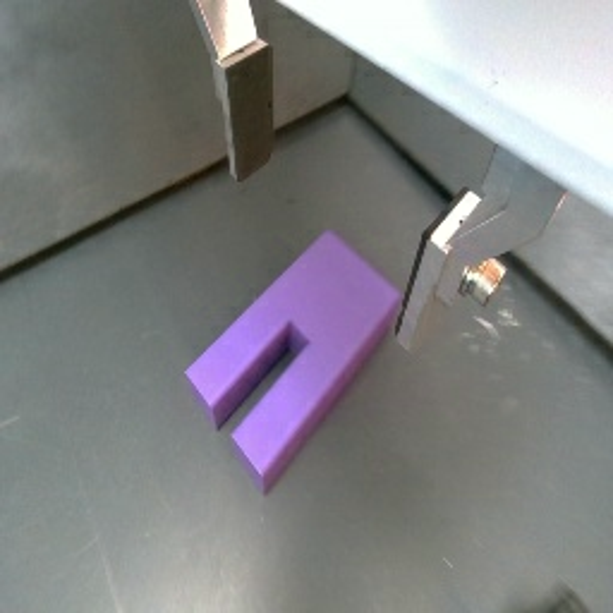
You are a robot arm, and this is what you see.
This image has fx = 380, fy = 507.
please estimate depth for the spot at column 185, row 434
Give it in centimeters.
Estimated at 17.9 cm.
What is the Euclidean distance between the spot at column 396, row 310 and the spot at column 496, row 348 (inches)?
roughly 2.4 in
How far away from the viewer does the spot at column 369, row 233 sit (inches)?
9.7 in, roughly.
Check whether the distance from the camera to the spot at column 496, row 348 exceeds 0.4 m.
no
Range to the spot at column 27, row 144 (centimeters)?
20.8 cm.
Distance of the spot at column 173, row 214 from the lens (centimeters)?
The depth is 24.6 cm.
